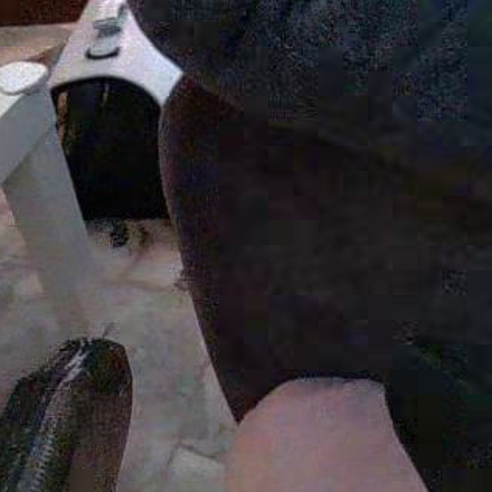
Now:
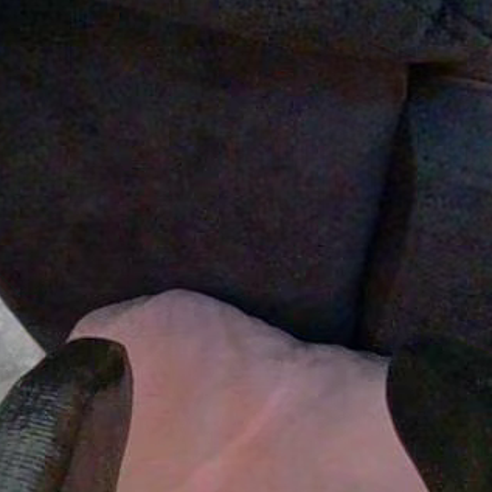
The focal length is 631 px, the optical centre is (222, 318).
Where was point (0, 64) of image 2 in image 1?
[287, 181]
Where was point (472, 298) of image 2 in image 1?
out of view
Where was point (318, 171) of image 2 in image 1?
out of view
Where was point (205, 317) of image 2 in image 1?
hidden
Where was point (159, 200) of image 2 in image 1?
[378, 305]
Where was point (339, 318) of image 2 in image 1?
out of view
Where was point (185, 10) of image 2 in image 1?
[469, 188]
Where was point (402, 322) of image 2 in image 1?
out of view
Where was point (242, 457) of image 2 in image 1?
out of view
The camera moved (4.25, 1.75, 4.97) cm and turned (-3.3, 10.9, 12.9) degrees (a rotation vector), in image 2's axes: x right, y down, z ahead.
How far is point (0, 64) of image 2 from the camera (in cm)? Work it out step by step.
Match in image 1: (287, 181)
Lens distortion: small
Corrected for the turn = (287, 181) rotated by (3.3, -10.9, -12.9) degrees = (131, 144)
Parallax in x = 131 - 0 = 131 px
Pixels from centre = 131 - 222 = -91 px
Depth = (focal length * move right - pixels from centre * move ahead) / parallax = (631 * 4.25 - (-91) * 4.97) / 131 = (2681.75 - (-452.27)) / 131 = 3134.02 / 131 = 23.9 cm
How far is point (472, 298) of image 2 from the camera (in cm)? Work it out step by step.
Match in image 1: out of view, so can't triangulate
Estimated depth: about 30.9 cm
